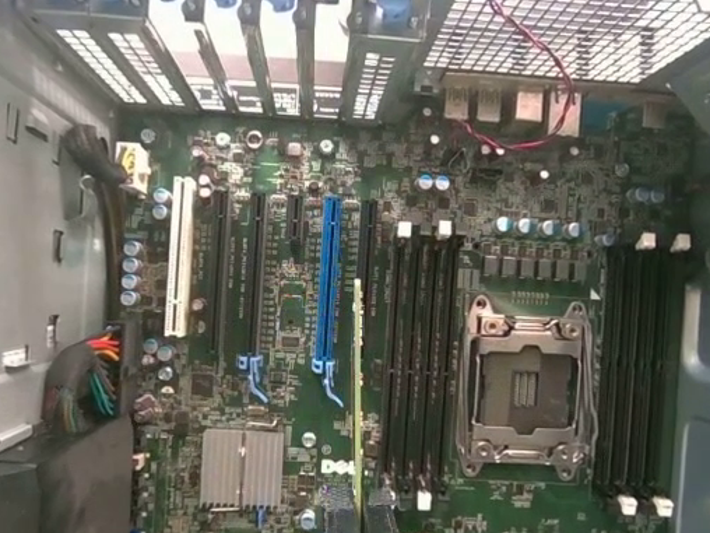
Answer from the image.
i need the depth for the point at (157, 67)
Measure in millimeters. 249
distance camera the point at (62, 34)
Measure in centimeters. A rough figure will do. 22
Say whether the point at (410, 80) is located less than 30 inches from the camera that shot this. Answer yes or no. yes
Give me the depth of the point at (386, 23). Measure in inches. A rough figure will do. 8
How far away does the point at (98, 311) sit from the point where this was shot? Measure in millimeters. 289
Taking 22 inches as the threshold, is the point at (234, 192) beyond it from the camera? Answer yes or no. no
